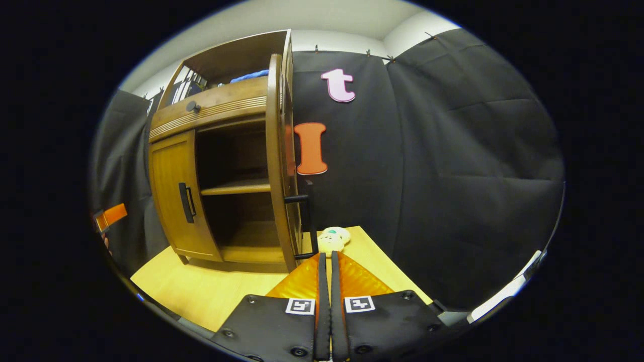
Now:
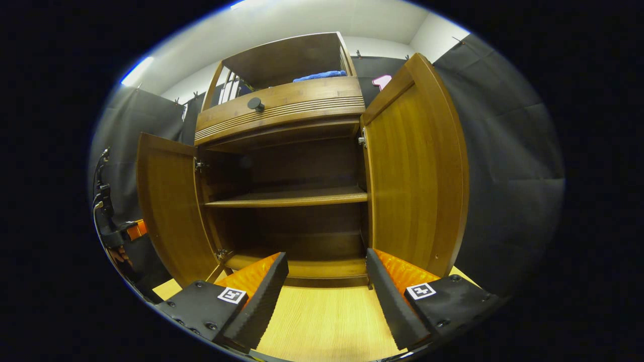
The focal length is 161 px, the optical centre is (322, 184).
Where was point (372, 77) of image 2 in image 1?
[322, 71]
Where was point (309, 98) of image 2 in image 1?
[235, 98]
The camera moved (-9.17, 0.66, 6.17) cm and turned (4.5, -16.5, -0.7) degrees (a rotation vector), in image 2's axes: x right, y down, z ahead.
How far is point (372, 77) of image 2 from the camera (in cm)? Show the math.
Match in image 1: (322, 71)
Lens distortion: too large to triangulate
Estimated depth: about 73.9 cm
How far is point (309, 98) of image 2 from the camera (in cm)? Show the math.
Match in image 1: (235, 98)
Lens distortion: too large to triangulate
Estimated depth: about 36.7 cm
